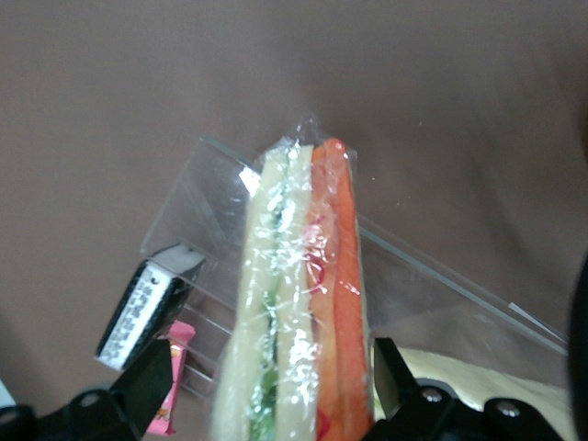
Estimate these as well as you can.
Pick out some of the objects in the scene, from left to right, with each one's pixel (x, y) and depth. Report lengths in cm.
black wrapped snack: [157, 292]; 21.7 cm
clear plastic container: [417, 301]; 34.7 cm

